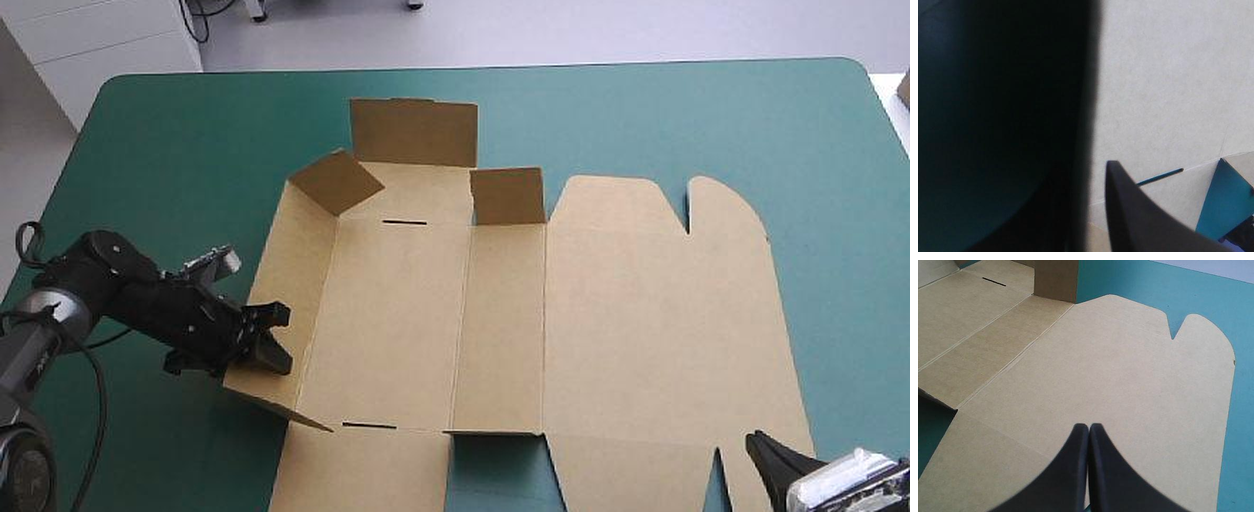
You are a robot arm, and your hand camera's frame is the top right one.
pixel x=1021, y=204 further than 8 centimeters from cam yes
